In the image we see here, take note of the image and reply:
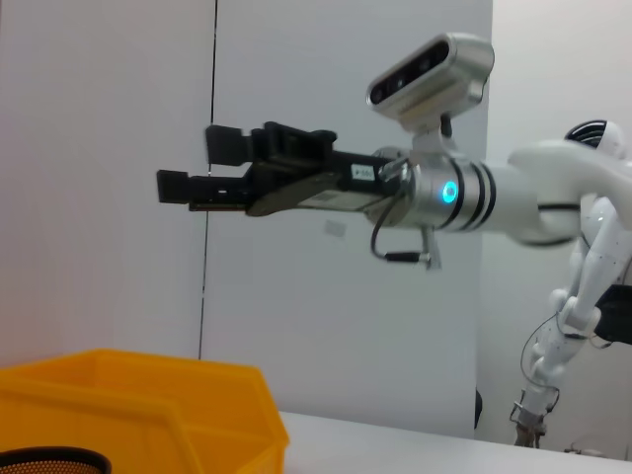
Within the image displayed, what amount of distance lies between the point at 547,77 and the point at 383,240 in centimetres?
180.4

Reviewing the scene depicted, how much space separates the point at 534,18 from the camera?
233.8 cm

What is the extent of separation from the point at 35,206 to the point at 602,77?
7.450ft

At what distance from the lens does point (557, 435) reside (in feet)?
7.246

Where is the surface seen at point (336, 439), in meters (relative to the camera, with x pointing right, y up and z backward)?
(0.033, -0.243, -0.733)

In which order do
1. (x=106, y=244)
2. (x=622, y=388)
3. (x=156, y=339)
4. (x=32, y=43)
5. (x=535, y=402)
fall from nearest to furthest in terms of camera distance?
(x=32, y=43) → (x=106, y=244) → (x=156, y=339) → (x=535, y=402) → (x=622, y=388)

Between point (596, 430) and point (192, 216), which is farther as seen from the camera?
point (596, 430)

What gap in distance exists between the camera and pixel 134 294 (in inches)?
28.85

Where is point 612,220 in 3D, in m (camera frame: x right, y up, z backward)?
(0.939, 0.059, -1.881)

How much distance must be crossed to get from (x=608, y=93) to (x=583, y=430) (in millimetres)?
1251

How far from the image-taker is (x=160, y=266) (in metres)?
0.784

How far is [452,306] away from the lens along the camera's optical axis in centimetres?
81.6

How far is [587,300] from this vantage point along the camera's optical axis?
5.915 feet

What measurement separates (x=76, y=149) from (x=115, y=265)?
14.2 cm

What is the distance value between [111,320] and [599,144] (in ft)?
5.569

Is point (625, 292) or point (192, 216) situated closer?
point (192, 216)

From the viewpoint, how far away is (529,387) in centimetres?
189.6

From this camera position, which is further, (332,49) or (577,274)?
(577,274)

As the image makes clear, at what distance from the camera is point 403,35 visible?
32.65 inches

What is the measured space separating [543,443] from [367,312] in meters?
1.721

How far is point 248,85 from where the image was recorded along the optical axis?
875mm

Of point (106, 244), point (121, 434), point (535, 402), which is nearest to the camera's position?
point (121, 434)

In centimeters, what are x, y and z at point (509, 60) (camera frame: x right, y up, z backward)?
(77.5, 69.7, -235.8)
